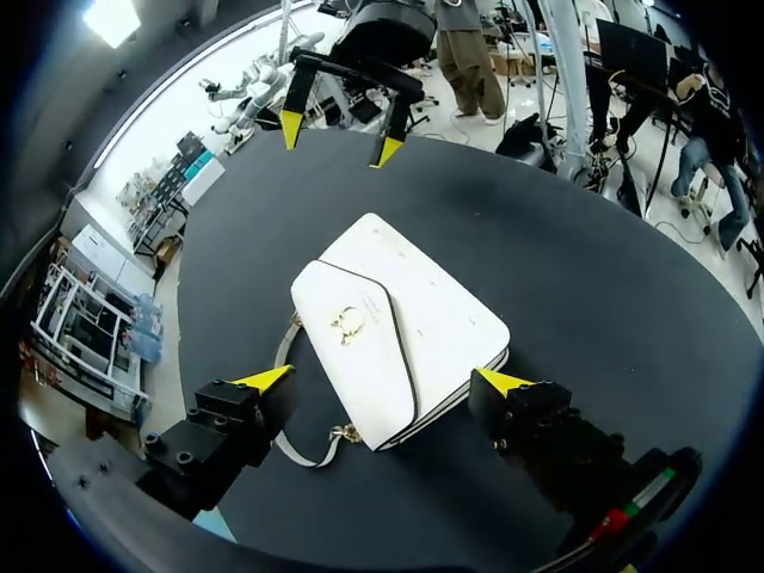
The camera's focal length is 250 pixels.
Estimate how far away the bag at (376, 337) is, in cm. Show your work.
True span ≈ 13.3 cm
Endpoints: (328, 379), (450, 275)
Span in the image = √((450 − 328)² + (379 − 275)²) = 160 px
Distance = focal length × true span ÷ span in the image = 250 × 13.3 ÷ 160 = 20.8 cm
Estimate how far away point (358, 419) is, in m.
0.17
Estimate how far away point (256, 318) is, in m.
0.35
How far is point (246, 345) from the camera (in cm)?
33.3
